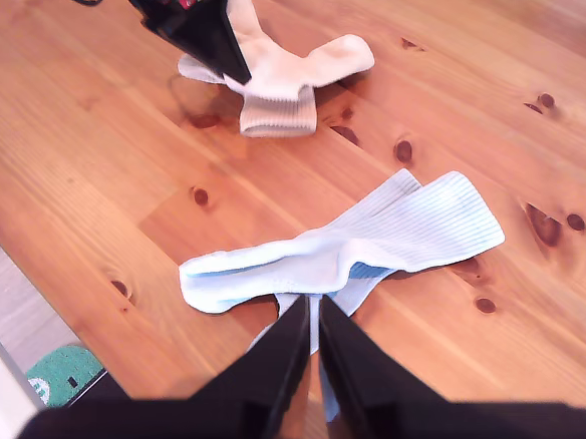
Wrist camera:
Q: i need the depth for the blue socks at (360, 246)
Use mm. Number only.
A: 311
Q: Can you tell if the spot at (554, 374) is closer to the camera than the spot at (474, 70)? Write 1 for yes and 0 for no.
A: 1
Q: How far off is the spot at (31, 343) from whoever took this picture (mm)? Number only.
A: 1115
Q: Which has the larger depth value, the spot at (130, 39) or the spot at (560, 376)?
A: spot at (130, 39)
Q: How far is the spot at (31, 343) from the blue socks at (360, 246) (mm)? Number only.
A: 1083
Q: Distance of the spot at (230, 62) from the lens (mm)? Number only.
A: 356
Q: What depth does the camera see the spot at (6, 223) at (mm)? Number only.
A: 392
